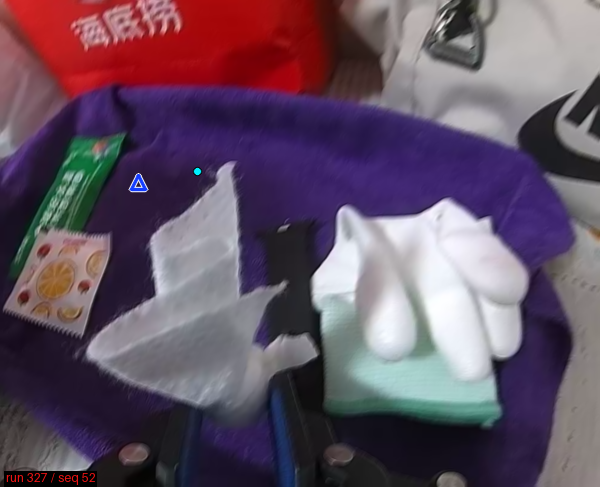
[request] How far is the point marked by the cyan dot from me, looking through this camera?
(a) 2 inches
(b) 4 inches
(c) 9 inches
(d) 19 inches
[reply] c
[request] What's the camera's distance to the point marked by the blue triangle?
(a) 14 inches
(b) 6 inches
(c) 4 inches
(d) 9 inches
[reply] d
